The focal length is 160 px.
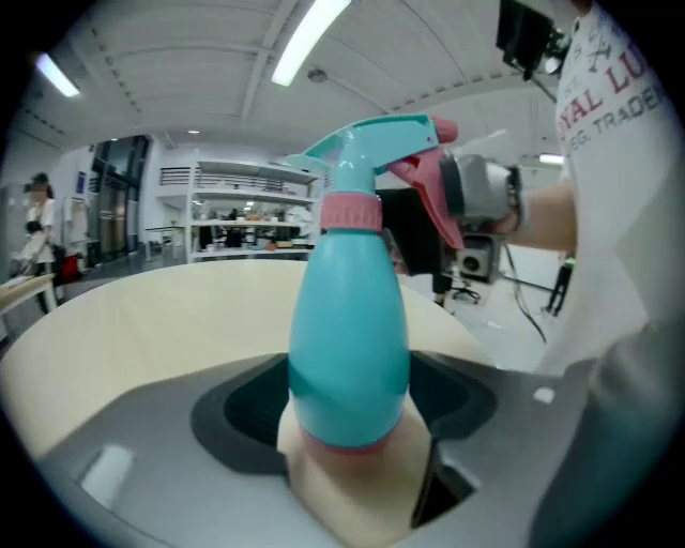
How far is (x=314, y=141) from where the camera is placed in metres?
2.73

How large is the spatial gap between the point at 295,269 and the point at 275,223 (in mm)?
1992

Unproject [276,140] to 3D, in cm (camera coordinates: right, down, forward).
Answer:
(-139.0, -267.6, 253.4)

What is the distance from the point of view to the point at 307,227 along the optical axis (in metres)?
2.58

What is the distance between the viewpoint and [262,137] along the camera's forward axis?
7.721 feet

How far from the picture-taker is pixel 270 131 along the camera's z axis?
7.270 ft

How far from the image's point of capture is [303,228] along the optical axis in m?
2.55

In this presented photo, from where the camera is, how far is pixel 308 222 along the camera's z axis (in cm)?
256.0

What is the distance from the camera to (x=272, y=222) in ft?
7.41

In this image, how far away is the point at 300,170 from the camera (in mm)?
2266

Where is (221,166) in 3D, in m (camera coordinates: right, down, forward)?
(-1.798, -1.553, 1.714)

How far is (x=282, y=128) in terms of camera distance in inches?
87.89

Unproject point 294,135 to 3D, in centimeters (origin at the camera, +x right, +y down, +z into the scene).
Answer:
(-99.3, -269.2, 247.4)
